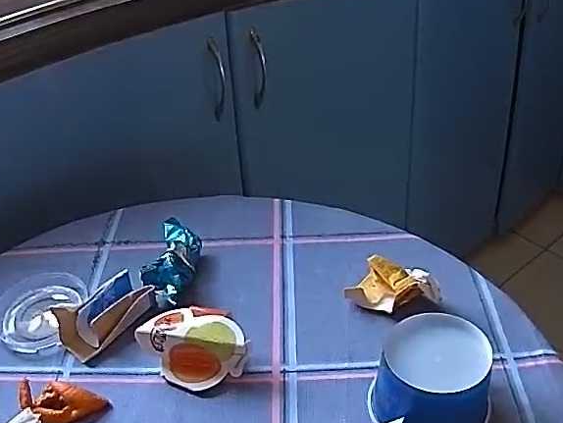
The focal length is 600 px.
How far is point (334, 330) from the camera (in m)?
0.46
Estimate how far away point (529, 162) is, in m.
1.47
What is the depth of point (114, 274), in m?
0.52
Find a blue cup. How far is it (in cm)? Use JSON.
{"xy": [436, 358], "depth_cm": 36.9}
